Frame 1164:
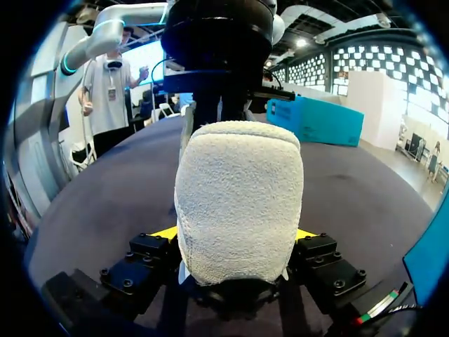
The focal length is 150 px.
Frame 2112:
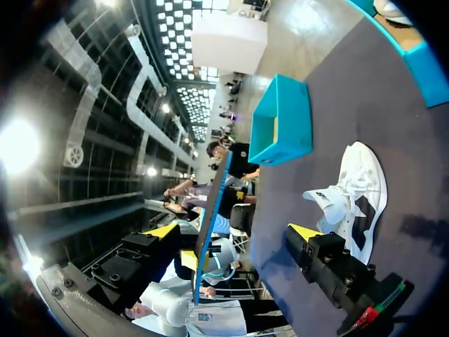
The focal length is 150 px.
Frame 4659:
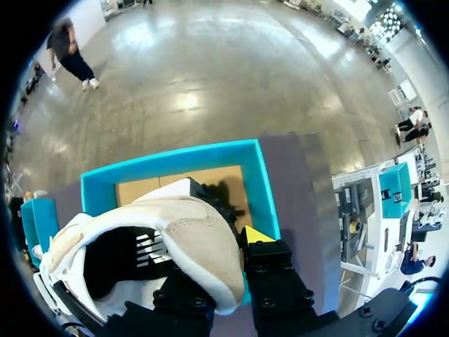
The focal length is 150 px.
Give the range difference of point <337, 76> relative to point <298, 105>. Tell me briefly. It's 1.4 feet deeper.
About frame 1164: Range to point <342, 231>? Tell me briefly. Close to 0.4 feet.
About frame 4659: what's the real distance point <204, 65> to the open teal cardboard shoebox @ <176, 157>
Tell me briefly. That's roughly 5.7 feet.
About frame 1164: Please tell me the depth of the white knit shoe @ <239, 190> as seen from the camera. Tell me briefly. Roughly 0.2 feet.
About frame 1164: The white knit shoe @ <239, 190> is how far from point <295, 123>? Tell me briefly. I'd say 1.4 feet.
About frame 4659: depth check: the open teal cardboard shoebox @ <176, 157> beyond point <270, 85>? No.
